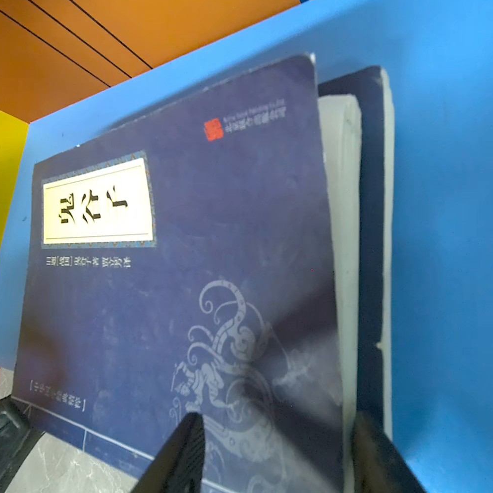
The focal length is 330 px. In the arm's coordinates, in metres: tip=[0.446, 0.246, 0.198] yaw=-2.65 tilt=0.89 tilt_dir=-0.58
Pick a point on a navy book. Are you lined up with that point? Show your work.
Navy book: at (182, 285)
Spot straight below the gripper: (280, 426)
Gap right in the image ≈ -0.038 m
Gap up in the image ≈ 0.041 m
Image right, in the arm's axes = (cos(yaw), sin(yaw)) = (cos(-2.65), sin(-2.65)) = (-0.882, -0.472)
Image up, in the arm's axes = (-sin(yaw), cos(yaw)) = (0.472, -0.882)
Move = gap right · image right + gap up · image up = -0.038 · (-0.882, -0.472) + 0.041 · (0.472, -0.882) = (0.053, -0.018) m
Goal = tip + move = (0.446, 0.246) + (0.053, -0.018) = (0.499, 0.228) m
Distance to move = √(0.053² + (-0.018)²) = 0.056 m
Lined up (within 0.02 m)? 0.056 ≥ 0.02, so no
